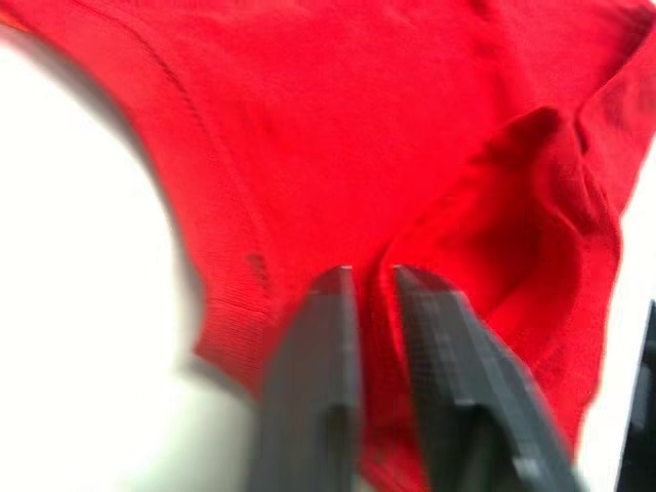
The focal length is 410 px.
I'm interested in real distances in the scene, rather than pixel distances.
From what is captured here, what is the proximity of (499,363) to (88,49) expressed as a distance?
4.63 inches

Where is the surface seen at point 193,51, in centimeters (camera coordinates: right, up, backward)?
(-3.7, 5.3, -11.0)

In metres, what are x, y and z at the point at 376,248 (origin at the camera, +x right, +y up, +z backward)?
(0.014, -0.001, -0.114)

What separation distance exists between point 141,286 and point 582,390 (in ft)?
0.397

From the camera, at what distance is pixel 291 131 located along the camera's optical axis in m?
0.118

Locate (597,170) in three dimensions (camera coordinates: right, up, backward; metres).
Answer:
(0.105, 0.029, -0.156)

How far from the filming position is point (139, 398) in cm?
9.0

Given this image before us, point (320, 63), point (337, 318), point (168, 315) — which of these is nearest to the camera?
point (337, 318)

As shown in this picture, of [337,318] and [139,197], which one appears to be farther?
[139,197]

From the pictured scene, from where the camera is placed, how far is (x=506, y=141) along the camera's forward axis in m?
0.144

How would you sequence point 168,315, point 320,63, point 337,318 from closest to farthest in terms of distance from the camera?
1. point 337,318
2. point 168,315
3. point 320,63

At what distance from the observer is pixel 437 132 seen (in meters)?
0.145

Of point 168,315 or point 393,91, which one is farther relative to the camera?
point 393,91

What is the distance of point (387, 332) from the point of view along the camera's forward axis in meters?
0.095

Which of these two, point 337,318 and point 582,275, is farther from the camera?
point 582,275

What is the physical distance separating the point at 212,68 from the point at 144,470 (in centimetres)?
10.1

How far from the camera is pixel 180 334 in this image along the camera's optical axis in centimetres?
9.8

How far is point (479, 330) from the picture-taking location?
68mm

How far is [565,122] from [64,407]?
0.569 feet

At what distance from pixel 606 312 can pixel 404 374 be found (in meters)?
0.078

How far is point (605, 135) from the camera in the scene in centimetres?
17.3

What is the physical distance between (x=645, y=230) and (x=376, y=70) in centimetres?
15.9

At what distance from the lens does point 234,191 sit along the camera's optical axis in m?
0.102
